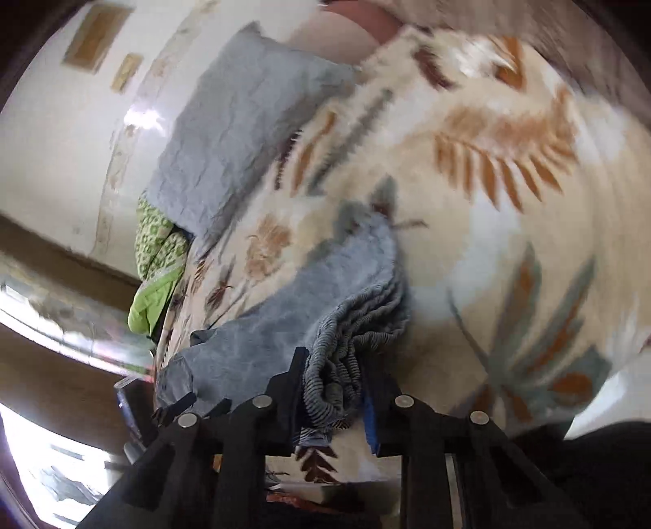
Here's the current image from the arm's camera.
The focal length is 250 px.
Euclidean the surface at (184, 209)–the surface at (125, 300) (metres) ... 0.94
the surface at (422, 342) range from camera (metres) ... 0.16
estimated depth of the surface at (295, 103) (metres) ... 0.43
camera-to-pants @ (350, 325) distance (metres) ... 0.14
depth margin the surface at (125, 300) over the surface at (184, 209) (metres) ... 0.48
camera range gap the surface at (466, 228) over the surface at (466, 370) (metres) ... 0.03
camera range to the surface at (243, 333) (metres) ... 0.29
